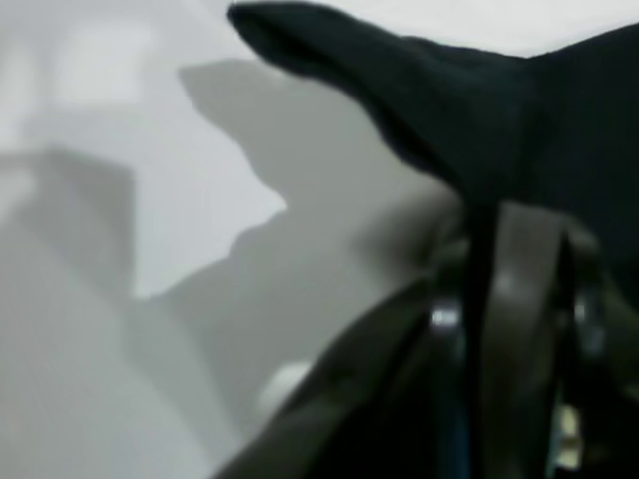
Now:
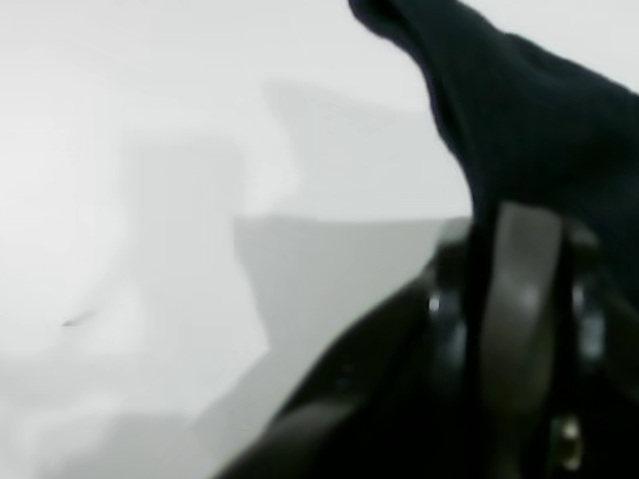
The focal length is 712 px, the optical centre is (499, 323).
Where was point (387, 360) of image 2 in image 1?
on the gripper
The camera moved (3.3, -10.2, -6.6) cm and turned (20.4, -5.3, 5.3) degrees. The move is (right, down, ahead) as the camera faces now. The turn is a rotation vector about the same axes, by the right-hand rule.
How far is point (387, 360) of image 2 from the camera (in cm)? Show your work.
In image 1: it moves with the camera, so can't triangulate
Depth by eye ≈ 9.3 cm
